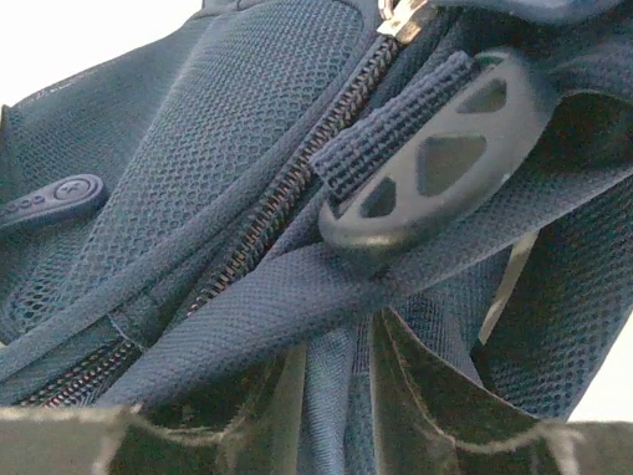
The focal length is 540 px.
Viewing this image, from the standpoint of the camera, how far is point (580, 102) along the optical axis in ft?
0.342

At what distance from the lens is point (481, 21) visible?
0.359 ft

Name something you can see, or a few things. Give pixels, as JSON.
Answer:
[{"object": "student bag", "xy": [183, 174]}]

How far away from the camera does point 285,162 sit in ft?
0.393

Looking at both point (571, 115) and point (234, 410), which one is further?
point (571, 115)

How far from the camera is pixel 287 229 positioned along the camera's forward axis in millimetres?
115

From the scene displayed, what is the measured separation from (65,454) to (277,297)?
63mm

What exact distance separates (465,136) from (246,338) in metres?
0.051

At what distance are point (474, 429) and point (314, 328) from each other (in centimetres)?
3.5

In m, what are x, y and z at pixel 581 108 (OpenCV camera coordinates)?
(0.053, -0.026, 0.104)

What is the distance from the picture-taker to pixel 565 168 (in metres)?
0.106

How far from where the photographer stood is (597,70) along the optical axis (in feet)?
0.307

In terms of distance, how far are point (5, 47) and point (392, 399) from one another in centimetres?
50.9

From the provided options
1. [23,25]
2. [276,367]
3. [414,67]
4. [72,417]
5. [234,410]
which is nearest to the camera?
[72,417]

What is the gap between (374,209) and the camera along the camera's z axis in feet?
0.313

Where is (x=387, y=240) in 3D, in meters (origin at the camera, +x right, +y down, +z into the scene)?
(0.012, 0.001, 0.088)

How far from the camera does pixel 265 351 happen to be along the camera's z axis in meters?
0.091

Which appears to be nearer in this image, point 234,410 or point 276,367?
point 234,410
